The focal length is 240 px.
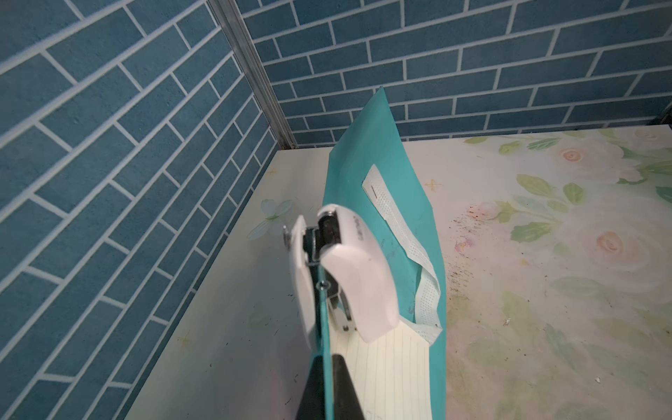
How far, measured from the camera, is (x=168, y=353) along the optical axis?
1.257 feet

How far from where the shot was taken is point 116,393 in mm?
344

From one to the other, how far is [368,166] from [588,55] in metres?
0.462

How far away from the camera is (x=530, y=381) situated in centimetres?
24.0

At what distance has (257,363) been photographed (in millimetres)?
332

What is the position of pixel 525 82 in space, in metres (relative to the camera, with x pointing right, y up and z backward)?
(0.345, 0.234, -0.411)

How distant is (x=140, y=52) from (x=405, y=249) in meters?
0.453

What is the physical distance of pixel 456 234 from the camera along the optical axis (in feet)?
1.150

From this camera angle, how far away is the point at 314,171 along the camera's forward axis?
1.758ft

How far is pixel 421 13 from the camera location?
37.9 centimetres

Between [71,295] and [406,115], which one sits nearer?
[71,295]

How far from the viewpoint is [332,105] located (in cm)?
54.0

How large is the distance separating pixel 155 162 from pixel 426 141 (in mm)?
495

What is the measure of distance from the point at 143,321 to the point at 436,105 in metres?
0.645

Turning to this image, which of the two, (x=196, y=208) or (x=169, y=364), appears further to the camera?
(x=196, y=208)

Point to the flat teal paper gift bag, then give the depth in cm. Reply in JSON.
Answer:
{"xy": [363, 156], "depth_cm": 18.0}

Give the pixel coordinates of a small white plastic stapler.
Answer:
(360, 276)

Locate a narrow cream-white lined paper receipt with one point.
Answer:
(389, 371)

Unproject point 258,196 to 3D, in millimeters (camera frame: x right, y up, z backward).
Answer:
(-163, 62, -542)
